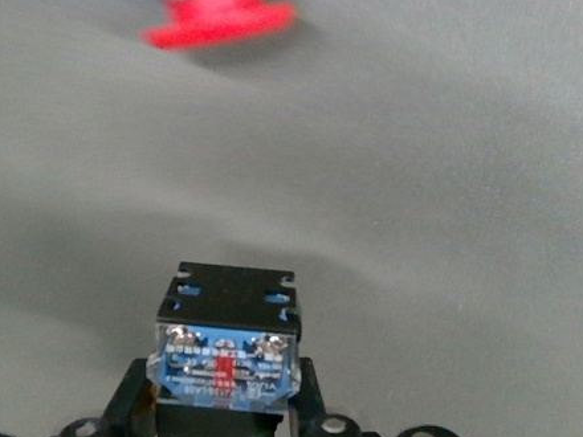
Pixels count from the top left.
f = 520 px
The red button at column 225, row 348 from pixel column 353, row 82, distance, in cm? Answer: 8.8 cm
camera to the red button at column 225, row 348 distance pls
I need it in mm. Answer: 124 mm
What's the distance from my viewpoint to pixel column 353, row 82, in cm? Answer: 15.8 cm
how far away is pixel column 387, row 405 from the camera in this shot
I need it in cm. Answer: 21.7 cm
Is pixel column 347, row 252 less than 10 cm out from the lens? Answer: No
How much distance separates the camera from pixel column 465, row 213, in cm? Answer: 17.8 cm
